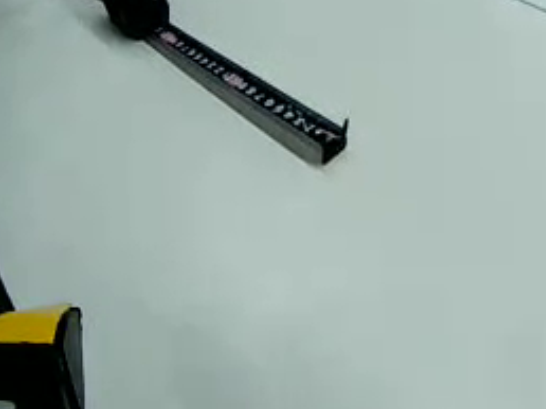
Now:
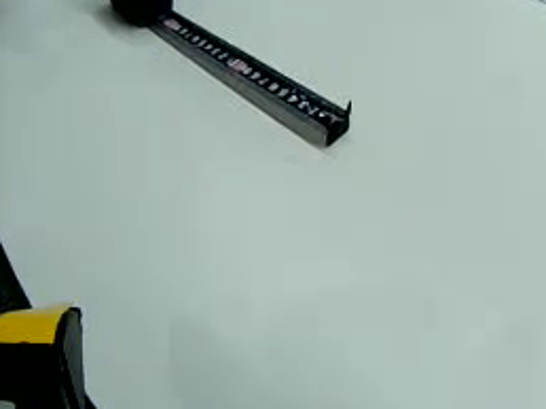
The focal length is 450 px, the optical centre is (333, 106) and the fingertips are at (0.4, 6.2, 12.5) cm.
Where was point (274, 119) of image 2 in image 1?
[269, 136]
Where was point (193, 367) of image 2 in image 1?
[193, 377]
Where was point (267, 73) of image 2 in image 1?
[263, 88]
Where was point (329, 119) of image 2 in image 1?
[324, 137]
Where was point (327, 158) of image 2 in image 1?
[324, 176]
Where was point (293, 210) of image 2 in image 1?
[287, 229]
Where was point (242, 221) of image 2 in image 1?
[236, 240]
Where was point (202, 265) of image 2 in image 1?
[195, 284]
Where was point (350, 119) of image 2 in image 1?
[347, 137]
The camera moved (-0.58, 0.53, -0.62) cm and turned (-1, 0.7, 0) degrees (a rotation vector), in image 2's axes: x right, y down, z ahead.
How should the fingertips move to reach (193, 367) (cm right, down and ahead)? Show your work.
Same point in image 1: (193, 377)
Lens distortion: too large to triangulate
Depth ≈ 18.2 cm
Right of the camera ≈ -6.7 cm
Down from the camera ≈ 12.5 cm
Offset = (right, down, depth) - fingertips = (-6.7, 12.5, 18.2) - (0.4, 6.2, 12.5) = (-7.1, 6.3, 5.7) cm
Would closing now pinch that exact spot? no
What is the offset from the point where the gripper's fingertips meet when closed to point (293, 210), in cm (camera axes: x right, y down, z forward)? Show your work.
Same point in image 1: (287, 229)
Lens distortion: small
Corrected for the turn = (287, 229) rotated by (1, -0.7, 0) degrees = (282, 221)
Parallax in x = 282 - 293 = -11 px
Pixels from centre = 282 - 333 = -51 px
Depth = (focal length * move right - pixels from centre * move ahead) / parallax = (450 * (-0.58) - (-51) * (-0.62)) / (-11) = (-261 - 31.62) / (-11) = -292.62 / (-11) = 26.6 cm
Right of the camera ≈ -2.4 cm
Down from the camera ≈ 6.3 cm
Offset = (right, down, depth) - fingertips = (-2.4, 6.3, 26.6) - (0.4, 6.2, 12.5) = (-2.8, 0.1, 14.1) cm
Would closing now pinch that exact spot? no
